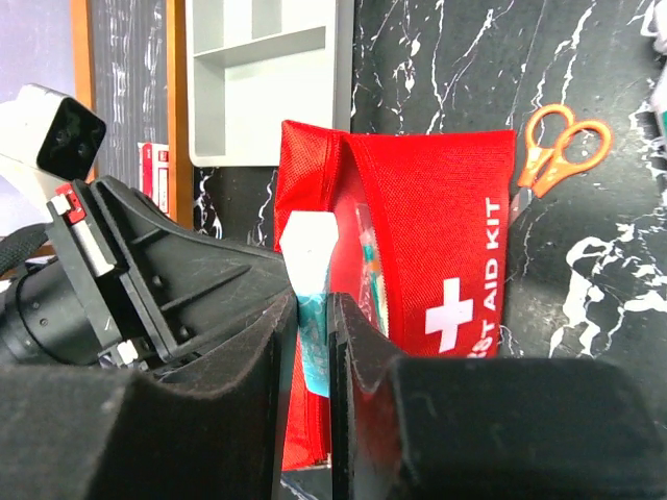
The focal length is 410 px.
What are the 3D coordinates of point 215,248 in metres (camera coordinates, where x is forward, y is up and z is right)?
(0.217, 0.003, -0.063)

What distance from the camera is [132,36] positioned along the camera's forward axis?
0.419m

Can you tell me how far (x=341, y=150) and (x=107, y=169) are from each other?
15.11 inches

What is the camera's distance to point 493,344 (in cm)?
23.6

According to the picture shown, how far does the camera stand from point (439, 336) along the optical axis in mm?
204

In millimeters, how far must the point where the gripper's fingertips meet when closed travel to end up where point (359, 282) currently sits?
74

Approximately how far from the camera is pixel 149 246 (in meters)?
0.213

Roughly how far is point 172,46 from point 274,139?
124mm

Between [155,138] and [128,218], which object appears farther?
[155,138]

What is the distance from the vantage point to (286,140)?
194 millimetres

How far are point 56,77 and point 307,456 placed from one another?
0.520 m

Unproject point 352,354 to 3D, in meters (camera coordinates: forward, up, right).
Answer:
(0.086, -0.021, 0.004)

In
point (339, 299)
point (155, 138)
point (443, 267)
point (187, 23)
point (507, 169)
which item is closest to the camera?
point (339, 299)

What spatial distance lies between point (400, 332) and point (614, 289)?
0.123 meters

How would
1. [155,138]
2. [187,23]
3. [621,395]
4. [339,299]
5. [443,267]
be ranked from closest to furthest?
[621,395], [339,299], [443,267], [187,23], [155,138]

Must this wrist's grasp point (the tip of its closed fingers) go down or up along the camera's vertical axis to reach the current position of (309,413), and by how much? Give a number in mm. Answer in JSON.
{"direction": "down", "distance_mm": 62}

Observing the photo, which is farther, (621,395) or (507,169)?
(507,169)

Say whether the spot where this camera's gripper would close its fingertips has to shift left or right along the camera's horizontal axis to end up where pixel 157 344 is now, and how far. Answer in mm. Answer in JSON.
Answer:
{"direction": "left", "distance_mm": 75}

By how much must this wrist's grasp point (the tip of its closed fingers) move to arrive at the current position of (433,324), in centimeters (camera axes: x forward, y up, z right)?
(5.0, -1.8, 5.6)

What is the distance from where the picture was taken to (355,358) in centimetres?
8.3

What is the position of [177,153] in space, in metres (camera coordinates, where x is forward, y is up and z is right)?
(0.364, 0.089, -0.140)

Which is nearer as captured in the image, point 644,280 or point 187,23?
point 644,280

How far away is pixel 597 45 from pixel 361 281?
0.567ft

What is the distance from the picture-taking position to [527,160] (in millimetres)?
233

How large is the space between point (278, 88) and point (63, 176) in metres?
0.170

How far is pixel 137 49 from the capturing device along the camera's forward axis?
16.46 inches

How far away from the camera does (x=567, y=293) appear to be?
0.230 meters
